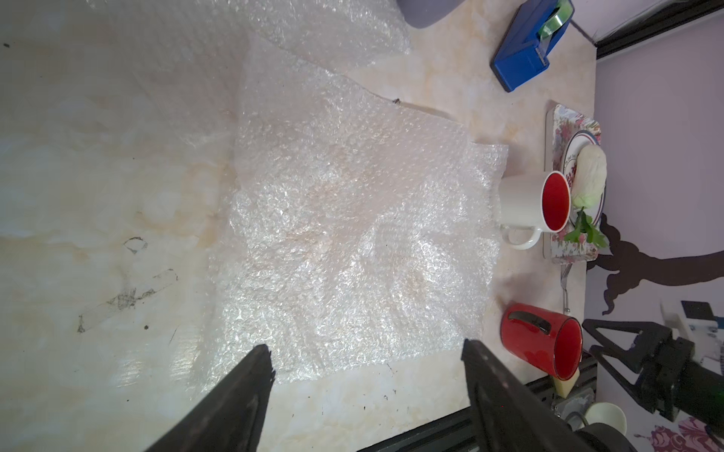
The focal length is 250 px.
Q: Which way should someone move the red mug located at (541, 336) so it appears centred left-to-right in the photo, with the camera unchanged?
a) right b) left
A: b
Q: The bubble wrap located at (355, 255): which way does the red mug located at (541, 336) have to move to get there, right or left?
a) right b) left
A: b
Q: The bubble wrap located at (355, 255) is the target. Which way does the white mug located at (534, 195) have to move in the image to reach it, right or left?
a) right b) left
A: b
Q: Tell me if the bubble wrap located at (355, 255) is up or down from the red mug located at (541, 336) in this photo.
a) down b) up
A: b
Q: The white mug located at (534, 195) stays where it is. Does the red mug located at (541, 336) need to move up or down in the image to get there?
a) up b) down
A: a
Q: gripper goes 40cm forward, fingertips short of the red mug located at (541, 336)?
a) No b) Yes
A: a
